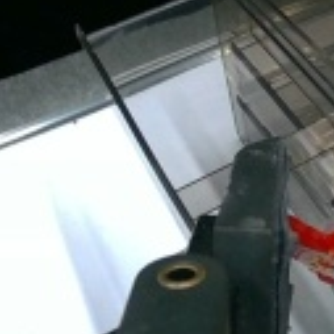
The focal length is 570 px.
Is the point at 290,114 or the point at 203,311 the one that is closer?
the point at 203,311

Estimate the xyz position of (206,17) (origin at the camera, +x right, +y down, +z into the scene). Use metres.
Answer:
(0.016, -0.059, 0.227)

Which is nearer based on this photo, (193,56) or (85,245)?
(193,56)

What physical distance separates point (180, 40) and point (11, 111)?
1114 mm

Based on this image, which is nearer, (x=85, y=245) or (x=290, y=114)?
(x=290, y=114)

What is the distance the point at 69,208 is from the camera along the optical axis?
296 mm

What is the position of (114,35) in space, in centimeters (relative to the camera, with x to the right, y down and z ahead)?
(-1.8, -4.8, 21.6)

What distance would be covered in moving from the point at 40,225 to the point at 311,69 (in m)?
0.17

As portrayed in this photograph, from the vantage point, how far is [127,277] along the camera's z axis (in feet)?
0.87

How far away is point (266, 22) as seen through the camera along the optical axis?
0.651 ft

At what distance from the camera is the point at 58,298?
26.7 centimetres

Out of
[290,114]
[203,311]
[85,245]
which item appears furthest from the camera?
[85,245]

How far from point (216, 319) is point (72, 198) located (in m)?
0.24

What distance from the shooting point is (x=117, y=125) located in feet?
1.07

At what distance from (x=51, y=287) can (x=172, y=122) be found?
104 mm

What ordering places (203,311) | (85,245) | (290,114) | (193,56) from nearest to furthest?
(203,311), (290,114), (193,56), (85,245)

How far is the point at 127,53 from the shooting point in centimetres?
22.4

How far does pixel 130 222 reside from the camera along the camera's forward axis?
0.28 m

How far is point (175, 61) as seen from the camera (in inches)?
9.29

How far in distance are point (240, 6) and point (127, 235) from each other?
0.403 feet

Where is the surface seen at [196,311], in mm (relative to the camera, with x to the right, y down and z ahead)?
(3, 16, 63)

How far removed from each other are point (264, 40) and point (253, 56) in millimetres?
15

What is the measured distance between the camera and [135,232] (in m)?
0.28
